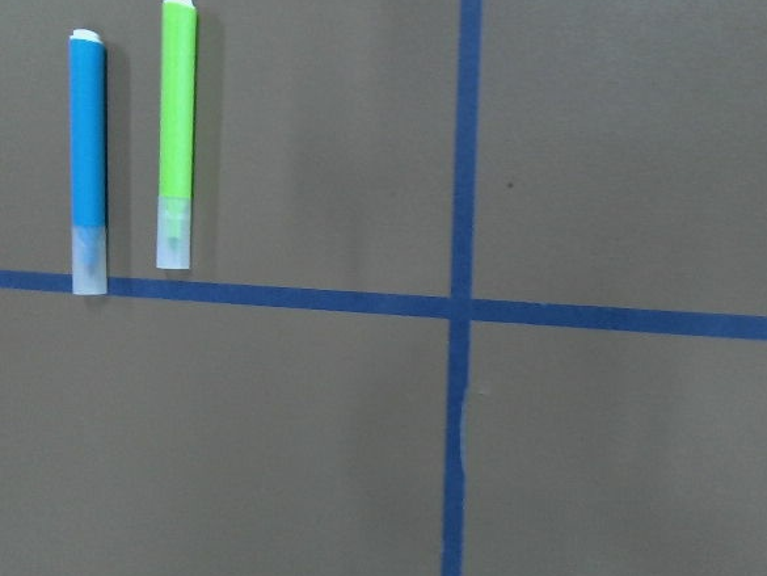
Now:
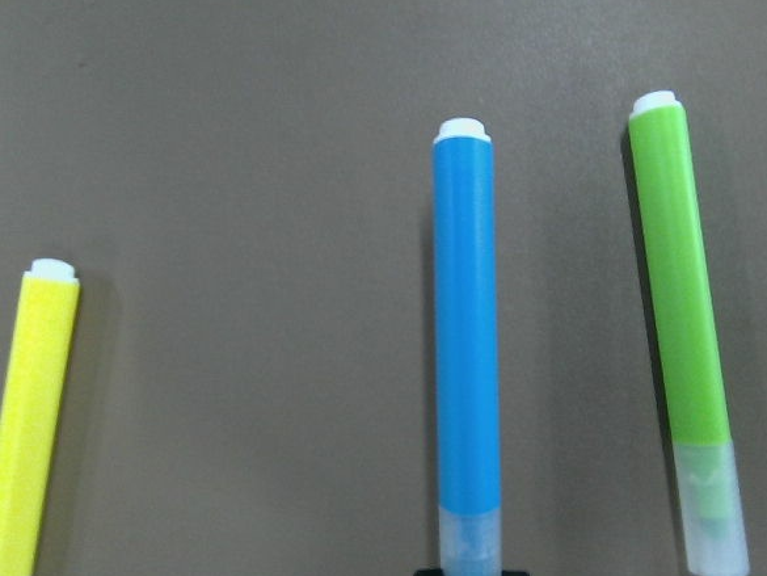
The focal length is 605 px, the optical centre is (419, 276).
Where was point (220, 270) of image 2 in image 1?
out of view
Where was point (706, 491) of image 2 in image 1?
[167, 220]
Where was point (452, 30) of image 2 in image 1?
out of view
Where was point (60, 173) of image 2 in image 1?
out of view
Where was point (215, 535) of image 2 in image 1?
out of view
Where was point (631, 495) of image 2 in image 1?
[150, 225]
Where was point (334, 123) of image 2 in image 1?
out of view
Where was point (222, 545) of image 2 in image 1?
out of view
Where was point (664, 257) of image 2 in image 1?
[166, 89]
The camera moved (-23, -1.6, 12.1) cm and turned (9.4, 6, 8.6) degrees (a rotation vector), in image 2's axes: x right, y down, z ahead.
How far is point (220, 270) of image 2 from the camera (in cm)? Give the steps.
Match in image 1: out of view, so can't triangulate
Depth by eye ~ 19.5 cm
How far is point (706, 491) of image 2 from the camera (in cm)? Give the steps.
Match in image 1: (167, 220)
Lens distortion: small
With the camera's turn undone = (167, 220) rotated by (-9.4, -6, -8.6) degrees = (90, 364)
Parallax in x = 90 - 706 = -616 px
Pixels from centre = 90 - 419 = -329 px
Depth = (focal length * move right - pixels from centre * move ahead) / parallax = (605 * (-23) - (-329) * 12.1) / (-616) = (-13915 - (-3980.9)) / (-616) = -9934.1 / (-616) = 16.1 cm
